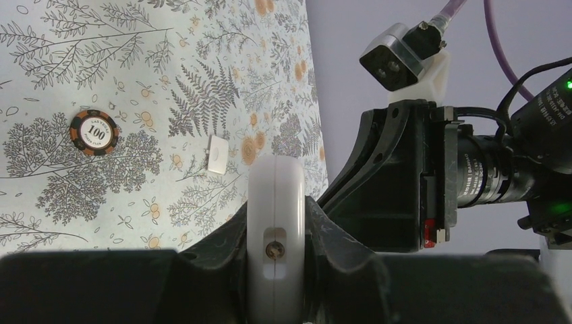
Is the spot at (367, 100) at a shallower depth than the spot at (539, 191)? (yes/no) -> No.
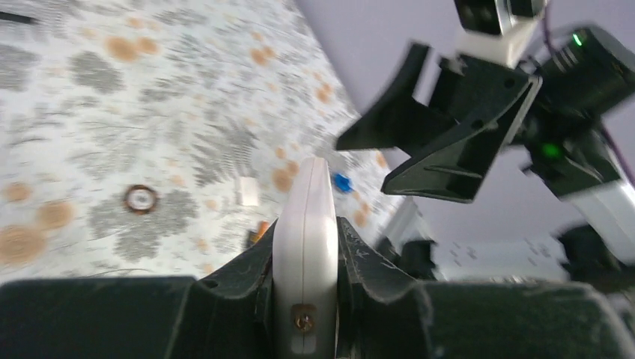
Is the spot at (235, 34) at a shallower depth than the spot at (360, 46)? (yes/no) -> Yes.
